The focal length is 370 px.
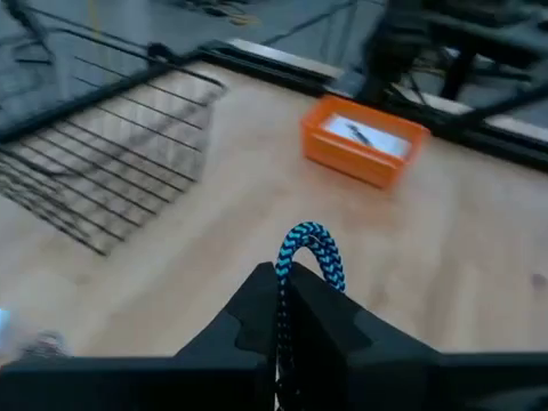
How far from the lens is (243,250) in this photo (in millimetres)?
392

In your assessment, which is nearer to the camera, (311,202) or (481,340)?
(481,340)

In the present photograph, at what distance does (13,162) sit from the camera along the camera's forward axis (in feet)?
1.454

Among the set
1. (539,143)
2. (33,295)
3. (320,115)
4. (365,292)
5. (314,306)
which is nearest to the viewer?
(314,306)

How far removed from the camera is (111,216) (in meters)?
0.398

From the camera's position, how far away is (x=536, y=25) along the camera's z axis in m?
1.102

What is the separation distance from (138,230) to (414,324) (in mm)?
293

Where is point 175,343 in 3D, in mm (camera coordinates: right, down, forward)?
(-83, 115, 302)

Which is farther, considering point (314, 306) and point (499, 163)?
point (499, 163)

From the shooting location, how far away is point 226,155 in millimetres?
522

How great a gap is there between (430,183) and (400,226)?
4.75 inches

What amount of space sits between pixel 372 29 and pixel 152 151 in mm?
421

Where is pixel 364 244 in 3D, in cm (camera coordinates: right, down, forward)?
(10.1, 4.4, 42.6)

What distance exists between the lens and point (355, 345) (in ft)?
0.202

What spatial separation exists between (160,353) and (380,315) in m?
0.204

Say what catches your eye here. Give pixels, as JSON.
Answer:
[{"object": "orange tray", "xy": [362, 139]}, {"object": "teal-blue cord", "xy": [331, 263]}]

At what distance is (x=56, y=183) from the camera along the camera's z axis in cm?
42.6

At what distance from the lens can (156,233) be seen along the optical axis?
39.0 cm
